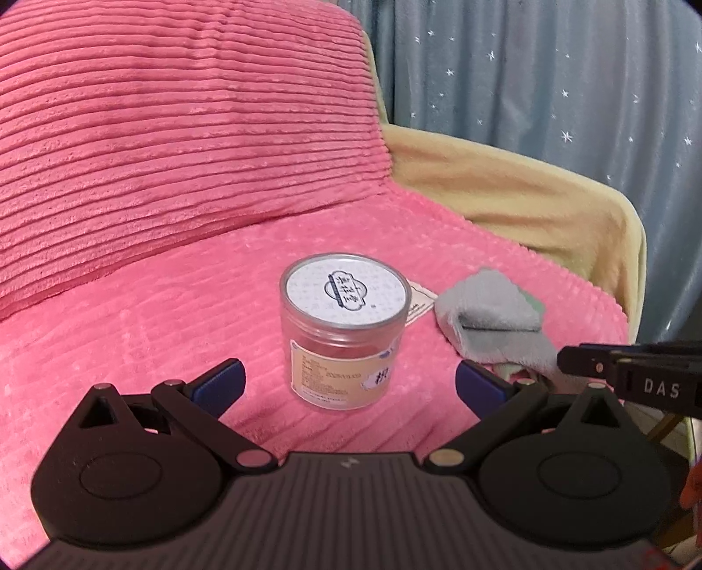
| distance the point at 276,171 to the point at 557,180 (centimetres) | 45.1 |
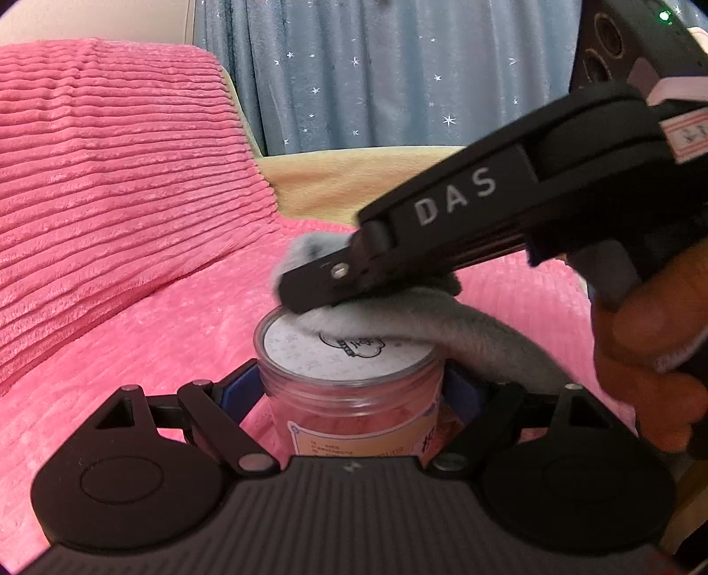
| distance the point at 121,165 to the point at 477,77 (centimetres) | 71.2 |
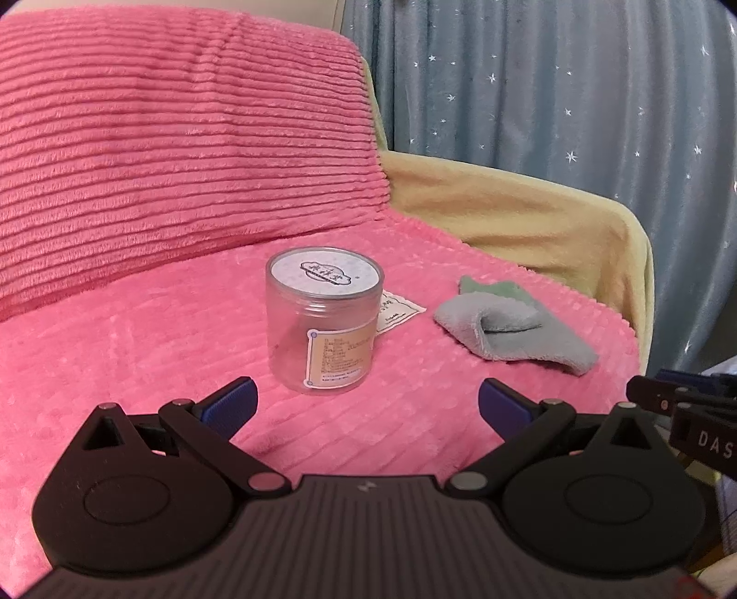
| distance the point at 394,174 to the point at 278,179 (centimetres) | 27.5 |
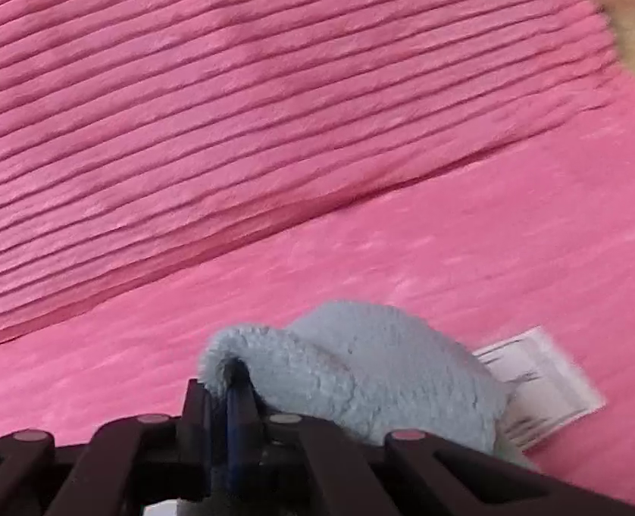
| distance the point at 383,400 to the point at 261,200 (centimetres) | 33.8 |
